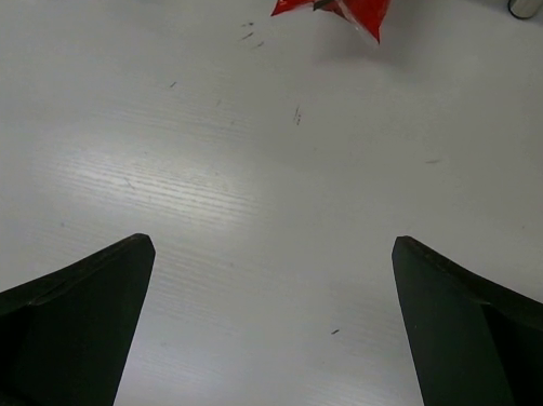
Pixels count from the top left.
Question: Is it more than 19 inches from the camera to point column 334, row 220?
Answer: No

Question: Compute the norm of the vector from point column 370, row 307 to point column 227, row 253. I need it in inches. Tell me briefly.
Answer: Straight line: 5.0 inches.

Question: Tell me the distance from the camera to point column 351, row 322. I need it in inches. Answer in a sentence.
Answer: I'd say 13.6 inches.

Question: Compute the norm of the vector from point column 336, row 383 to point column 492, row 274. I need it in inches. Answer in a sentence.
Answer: I'd say 6.0 inches.

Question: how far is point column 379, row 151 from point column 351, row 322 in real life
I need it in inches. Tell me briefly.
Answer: Somewhere around 5.6 inches.

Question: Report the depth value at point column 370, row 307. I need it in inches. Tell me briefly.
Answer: Maybe 13.6 inches.

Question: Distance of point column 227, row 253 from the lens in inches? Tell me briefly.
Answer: Depth: 14.4 inches.

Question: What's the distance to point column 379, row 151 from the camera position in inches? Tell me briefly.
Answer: Maybe 14.0 inches.

